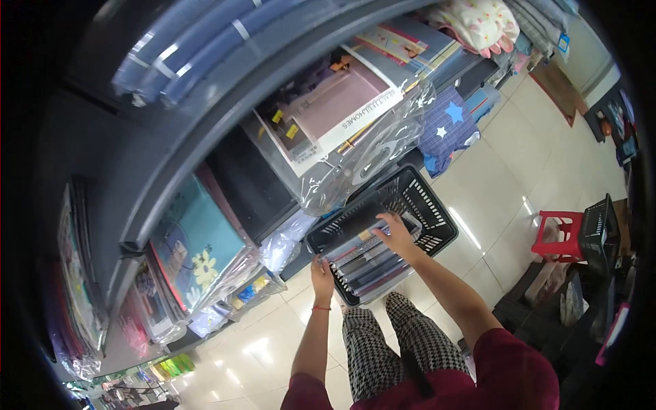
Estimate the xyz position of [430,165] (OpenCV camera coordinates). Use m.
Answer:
(0.385, -0.131, 0.690)

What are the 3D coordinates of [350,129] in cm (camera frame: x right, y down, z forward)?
(3.7, -10.5, 29.3)

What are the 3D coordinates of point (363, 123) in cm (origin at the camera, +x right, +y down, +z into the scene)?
(5.5, -11.5, 29.0)

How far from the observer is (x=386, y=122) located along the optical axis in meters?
0.30

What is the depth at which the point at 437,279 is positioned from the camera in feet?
1.22

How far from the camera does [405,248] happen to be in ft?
1.49

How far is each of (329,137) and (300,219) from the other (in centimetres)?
46.9

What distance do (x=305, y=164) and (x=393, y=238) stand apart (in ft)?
0.98

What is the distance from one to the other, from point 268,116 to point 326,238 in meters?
0.53

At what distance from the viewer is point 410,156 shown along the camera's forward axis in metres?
1.02

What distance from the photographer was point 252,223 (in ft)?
1.64

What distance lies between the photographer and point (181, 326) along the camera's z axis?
442mm

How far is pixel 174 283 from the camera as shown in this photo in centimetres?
40.8

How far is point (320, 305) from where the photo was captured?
46.8cm

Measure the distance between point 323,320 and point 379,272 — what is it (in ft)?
0.84

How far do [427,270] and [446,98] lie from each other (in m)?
0.57

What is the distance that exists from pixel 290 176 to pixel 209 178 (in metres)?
0.32

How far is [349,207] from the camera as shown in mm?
727
